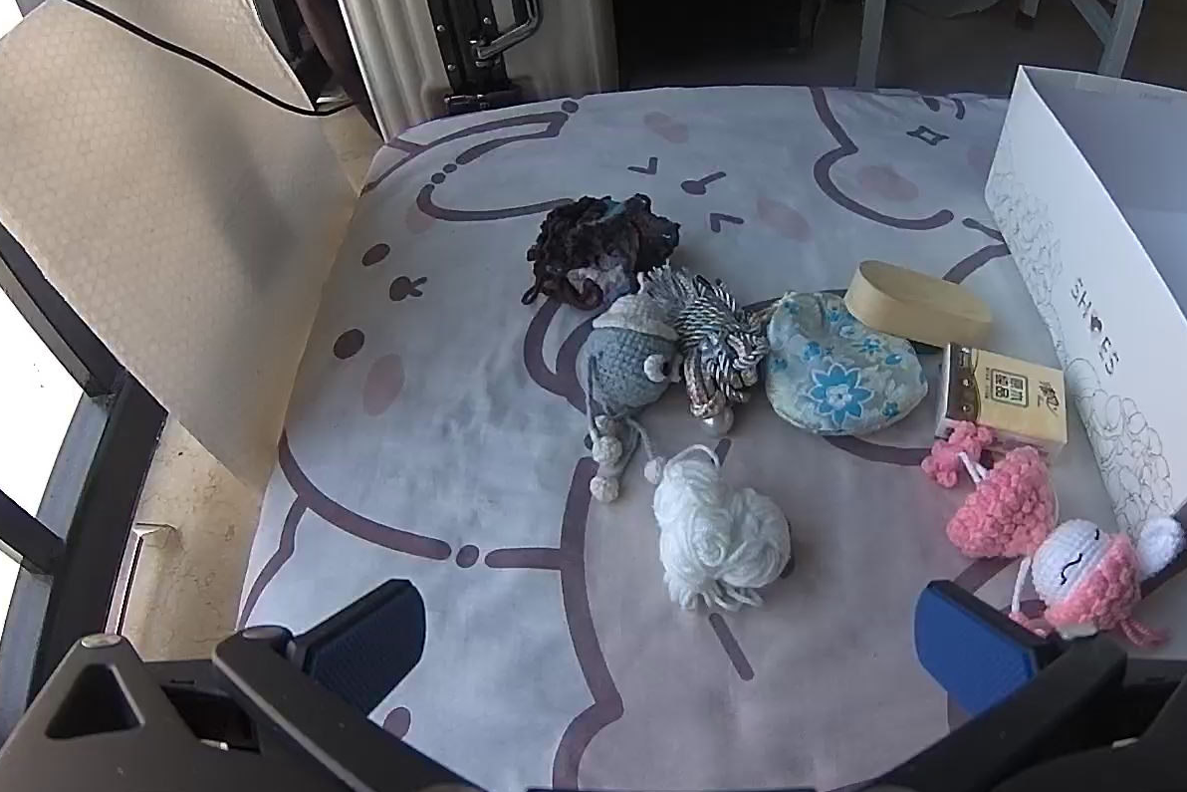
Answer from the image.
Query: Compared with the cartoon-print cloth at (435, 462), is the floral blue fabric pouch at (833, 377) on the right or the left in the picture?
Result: right
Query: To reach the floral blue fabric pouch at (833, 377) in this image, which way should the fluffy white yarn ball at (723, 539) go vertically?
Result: up
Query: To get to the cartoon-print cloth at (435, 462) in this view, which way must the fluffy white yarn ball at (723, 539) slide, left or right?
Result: left
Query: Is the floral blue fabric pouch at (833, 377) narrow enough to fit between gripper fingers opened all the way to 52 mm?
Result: no
